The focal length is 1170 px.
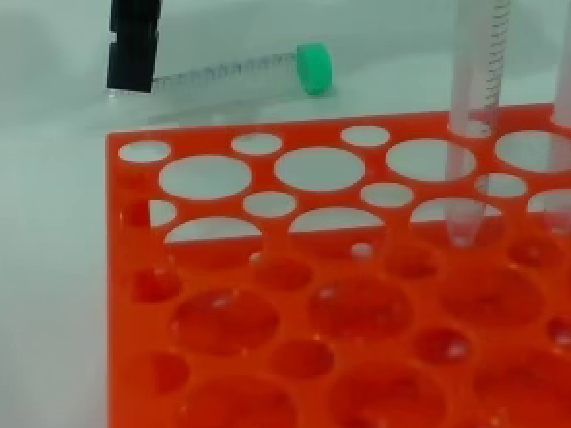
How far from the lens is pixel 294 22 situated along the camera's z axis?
604 millimetres

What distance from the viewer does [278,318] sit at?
31.7 cm

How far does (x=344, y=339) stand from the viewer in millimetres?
313

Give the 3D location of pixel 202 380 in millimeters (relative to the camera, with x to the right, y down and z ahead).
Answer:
(-21, 42, 296)

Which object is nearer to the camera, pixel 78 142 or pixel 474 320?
pixel 474 320

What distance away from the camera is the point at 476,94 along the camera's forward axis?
1.278 ft

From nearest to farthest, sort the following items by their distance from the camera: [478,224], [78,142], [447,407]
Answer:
[447,407] < [478,224] < [78,142]

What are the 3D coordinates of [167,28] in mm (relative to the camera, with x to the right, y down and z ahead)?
(-59, -93, 596)

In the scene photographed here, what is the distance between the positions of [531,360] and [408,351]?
0.111ft

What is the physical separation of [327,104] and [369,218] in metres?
0.175

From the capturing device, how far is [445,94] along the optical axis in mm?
544

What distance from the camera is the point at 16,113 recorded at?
1.714 feet

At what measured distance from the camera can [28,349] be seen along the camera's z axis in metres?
0.394

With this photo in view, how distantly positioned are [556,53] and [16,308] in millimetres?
304

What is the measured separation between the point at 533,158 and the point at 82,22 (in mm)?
280

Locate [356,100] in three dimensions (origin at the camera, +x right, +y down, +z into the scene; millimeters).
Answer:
(32, -52, 537)

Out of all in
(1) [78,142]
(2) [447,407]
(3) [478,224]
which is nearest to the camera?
(2) [447,407]

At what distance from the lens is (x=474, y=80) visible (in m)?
0.387

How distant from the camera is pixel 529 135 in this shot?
0.407m

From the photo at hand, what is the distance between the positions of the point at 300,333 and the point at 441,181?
0.104m
